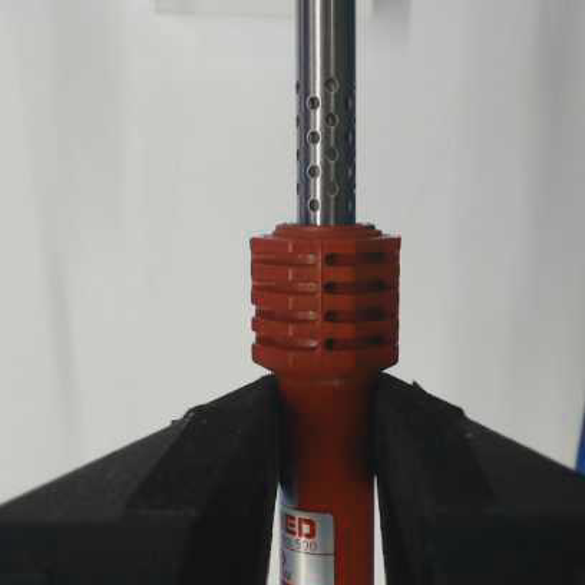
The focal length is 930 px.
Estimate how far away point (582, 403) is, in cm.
31.7
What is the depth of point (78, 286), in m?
0.272
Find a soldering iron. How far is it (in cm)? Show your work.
Position in the image: (326, 475)
Edge pixels: (254, 337), (397, 337)
Apparent size = 397 - 254 = 143 px
Actual size ≈ 2.4 cm
Depth = focal length · actual size / apparent size = 930 · 2.4 / 143 = 15.6 cm
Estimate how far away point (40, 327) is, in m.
0.276
